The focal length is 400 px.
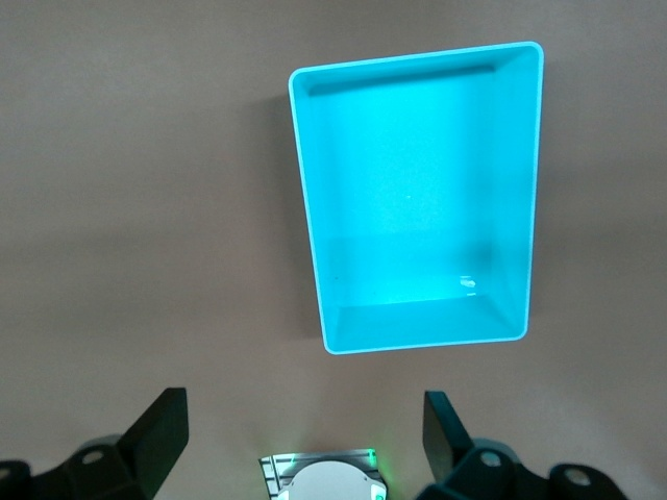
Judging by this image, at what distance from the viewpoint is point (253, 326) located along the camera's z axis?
591 mm

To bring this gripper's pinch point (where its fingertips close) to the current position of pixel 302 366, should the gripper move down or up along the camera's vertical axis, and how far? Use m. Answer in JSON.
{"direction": "down", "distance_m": 0.115}

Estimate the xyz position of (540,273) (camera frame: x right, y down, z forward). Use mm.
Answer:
(281, 30, 552)

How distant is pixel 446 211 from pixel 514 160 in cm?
11.6

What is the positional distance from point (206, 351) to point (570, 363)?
21.58 inches

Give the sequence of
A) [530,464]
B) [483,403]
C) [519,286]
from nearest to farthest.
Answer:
1. [519,286]
2. [483,403]
3. [530,464]

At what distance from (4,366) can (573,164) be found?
872 millimetres

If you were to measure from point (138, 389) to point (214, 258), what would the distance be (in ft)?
0.875

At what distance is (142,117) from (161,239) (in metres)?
0.158

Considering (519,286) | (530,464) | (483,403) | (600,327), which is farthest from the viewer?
(530,464)

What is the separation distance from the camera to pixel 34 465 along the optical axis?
69.4 centimetres

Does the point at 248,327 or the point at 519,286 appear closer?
the point at 519,286

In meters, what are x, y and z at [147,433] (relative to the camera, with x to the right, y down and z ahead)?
(-0.056, 0.054, 0.118)

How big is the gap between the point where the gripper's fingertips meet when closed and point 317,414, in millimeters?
521

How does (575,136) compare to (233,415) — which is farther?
(233,415)

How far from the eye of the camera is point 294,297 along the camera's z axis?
574mm

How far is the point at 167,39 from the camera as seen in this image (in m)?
0.462

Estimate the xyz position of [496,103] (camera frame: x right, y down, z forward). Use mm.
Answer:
(183, -169, 458)

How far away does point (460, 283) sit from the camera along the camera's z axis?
561mm

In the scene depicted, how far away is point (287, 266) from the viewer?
1.828 feet

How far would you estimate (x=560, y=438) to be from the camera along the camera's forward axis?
65.2 cm

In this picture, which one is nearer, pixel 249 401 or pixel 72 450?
pixel 249 401

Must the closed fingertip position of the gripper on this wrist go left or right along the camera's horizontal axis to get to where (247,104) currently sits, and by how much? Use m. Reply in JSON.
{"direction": "left", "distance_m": 0.096}

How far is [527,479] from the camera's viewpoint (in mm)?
103

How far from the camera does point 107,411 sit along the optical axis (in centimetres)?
65.2

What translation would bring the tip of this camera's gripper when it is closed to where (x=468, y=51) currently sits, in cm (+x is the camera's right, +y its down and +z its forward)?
(13.6, -24.9, 21.4)

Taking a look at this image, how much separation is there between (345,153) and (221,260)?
0.223 m
